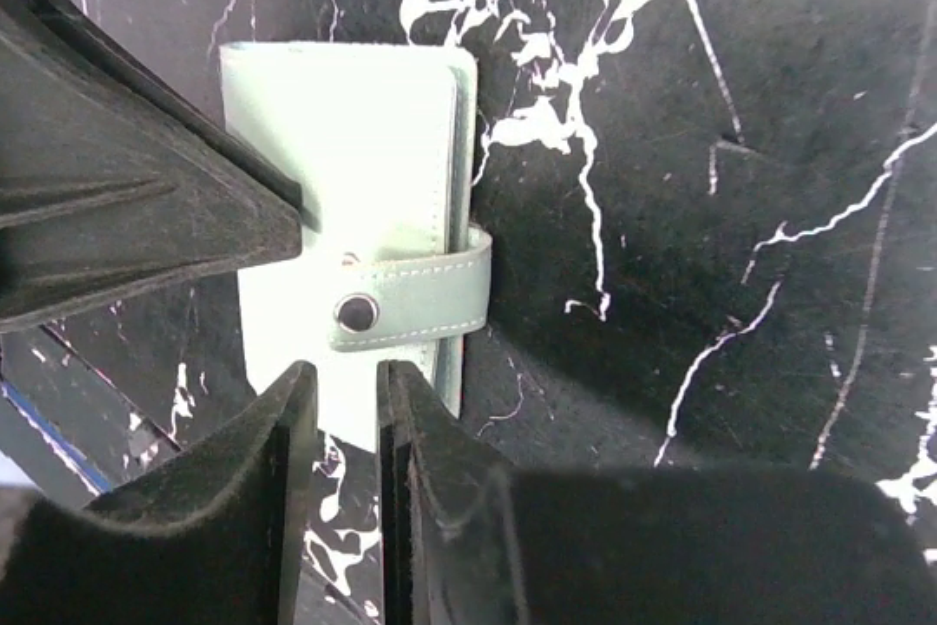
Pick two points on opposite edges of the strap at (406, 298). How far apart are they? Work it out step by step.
True span ≈ 4.0 cm
Endpoints: (332, 322), (489, 273)
Span in the image = √((489 − 332)² + (322 − 273)²) = 164 px
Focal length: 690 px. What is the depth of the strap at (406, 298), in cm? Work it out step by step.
Distance from the camera = focal length × true span / span in the image = 690 × 4.0 / 164 = 16.8 cm
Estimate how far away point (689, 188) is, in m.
0.140
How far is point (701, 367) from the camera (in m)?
0.150
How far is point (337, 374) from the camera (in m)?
0.191
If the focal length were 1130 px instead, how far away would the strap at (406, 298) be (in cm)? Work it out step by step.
Distance from the camera = focal length × true span / span in the image = 1130 × 4.0 / 164 = 27.6 cm
